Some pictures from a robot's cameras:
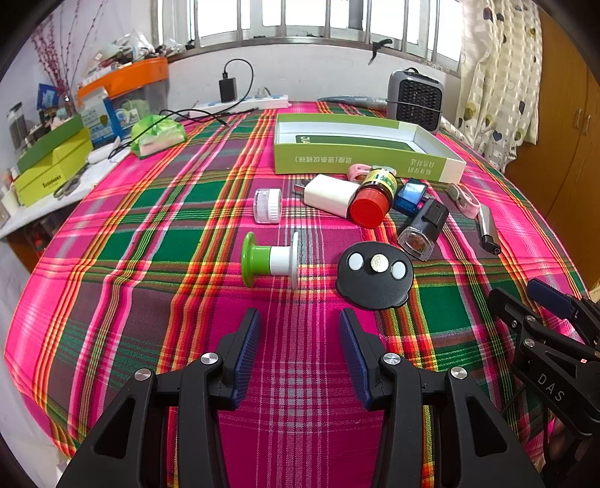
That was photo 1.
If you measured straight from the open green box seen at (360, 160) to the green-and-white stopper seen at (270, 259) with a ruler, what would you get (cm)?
16.2

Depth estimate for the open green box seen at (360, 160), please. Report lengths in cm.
22.2

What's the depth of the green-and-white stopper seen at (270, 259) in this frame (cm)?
12.3

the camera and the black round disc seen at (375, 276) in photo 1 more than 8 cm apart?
Yes

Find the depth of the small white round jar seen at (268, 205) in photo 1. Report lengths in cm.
16.2

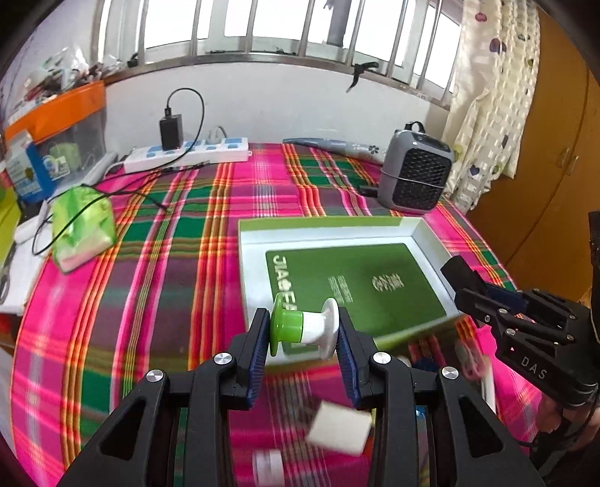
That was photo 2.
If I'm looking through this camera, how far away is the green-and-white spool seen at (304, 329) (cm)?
10.4

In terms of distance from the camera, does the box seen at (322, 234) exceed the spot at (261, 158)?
No

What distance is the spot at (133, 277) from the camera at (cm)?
19.5

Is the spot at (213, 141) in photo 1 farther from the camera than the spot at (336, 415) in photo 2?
Yes

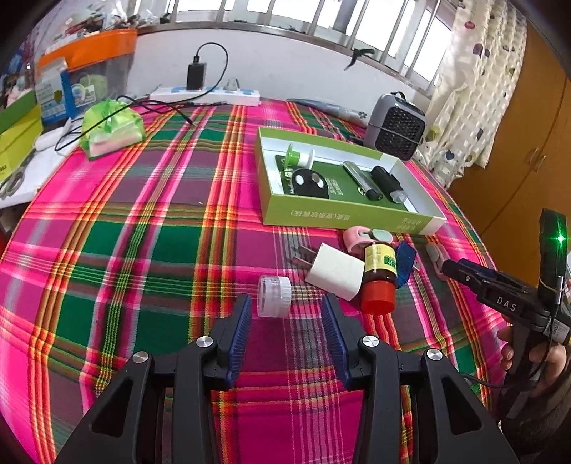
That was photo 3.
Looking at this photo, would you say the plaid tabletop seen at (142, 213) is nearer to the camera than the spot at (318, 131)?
Yes

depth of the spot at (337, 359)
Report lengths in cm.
7.8

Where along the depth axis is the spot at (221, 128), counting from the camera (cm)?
30.3

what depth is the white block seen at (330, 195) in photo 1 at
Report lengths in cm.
17.8

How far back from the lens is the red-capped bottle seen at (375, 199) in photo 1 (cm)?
15.9

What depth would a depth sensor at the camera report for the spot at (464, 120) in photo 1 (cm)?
51.7

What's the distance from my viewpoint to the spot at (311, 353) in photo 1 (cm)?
11.3

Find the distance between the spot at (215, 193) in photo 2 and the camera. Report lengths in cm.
30.4

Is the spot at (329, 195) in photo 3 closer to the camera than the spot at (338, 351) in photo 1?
No

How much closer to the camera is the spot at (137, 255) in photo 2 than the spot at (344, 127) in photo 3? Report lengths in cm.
24.3

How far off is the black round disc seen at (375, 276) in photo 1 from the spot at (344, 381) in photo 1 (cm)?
6.0

